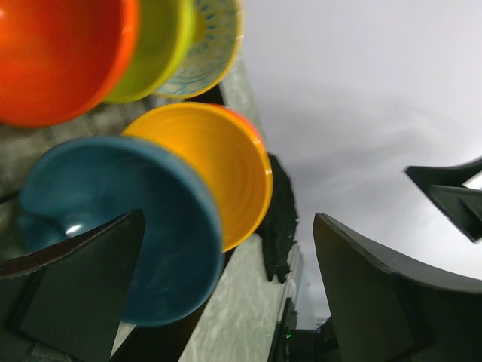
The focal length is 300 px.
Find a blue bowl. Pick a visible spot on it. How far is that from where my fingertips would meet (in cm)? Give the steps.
Where the fingertips would meet: pixel (228, 218), depth ≈ 14.9 cm
Blue bowl: pixel (91, 180), depth ≈ 16.8 cm
Ahead = object depth − fingertip depth = 16.8 − 14.9 = 1.9 cm
Right of the fingertips ≈ -7.9 cm
Down from the fingertips ≈ -1.9 cm
Straight-line distance = √(ahead² + right² + down²) = √(1.9² + (-7.9)² + (-1.9)²) = 8.3 cm
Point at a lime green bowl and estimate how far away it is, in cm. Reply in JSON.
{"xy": [168, 20], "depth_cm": 17.2}
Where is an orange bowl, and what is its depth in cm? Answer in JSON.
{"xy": [65, 50], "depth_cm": 14.1}
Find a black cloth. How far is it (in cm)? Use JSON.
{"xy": [276, 230], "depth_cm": 59.9}
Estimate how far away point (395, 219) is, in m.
0.71
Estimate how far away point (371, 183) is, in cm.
68.9
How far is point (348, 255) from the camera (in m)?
0.10
